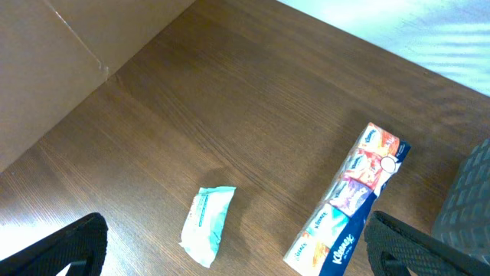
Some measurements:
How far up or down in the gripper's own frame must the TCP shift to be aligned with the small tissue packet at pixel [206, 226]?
Down: 220 mm
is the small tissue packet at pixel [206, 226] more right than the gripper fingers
No
